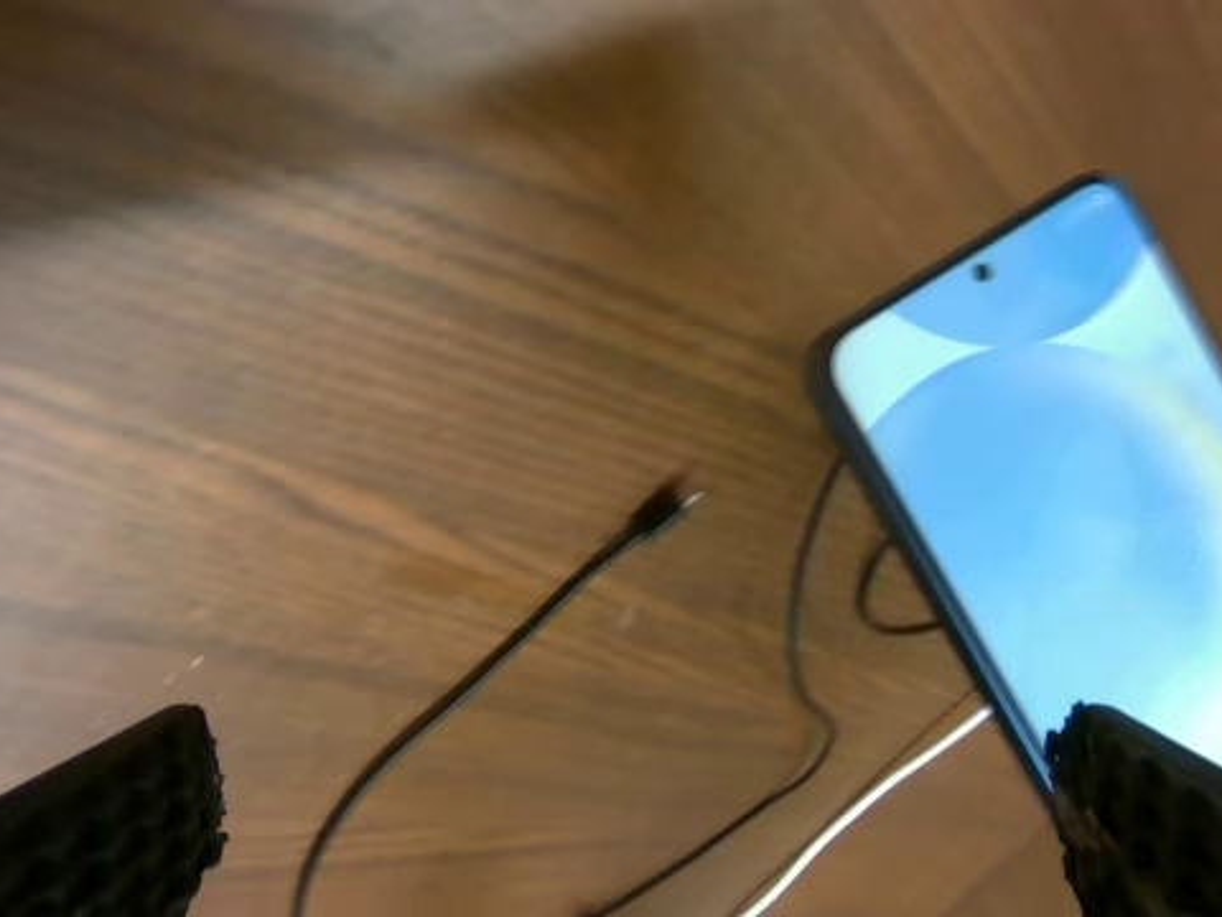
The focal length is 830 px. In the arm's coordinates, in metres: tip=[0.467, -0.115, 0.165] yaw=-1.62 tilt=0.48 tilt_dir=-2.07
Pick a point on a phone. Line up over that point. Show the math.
Phone: pixel (1037, 416)
Spot straight below the gripper: (335, 226)
Error right in the image: about 0.101 m
Error up in the image: about 0.000 m
Image right, in the arm's axes = (cos(yaw), sin(yaw)) = (cos(-1.62), sin(-1.62)) = (-0.049, -0.999)
Image up, in the arm's axes = (-sin(yaw), cos(yaw)) = (0.999, -0.049)
Move = error right * image right + error up * image up = 0.101 * (-0.049, -0.999) + 0.000 * (0.999, -0.049) = (-0.005, -0.101) m
Target = tip + move = (0.467, -0.115) + (-0.005, -0.101) = (0.462, -0.216) m
Length of the move = sqrt((-0.005)^2 + (-0.101)^2) = 0.101 m
Lined up before moving (within 0.02 m)? 0.101 >= 0.02, so no
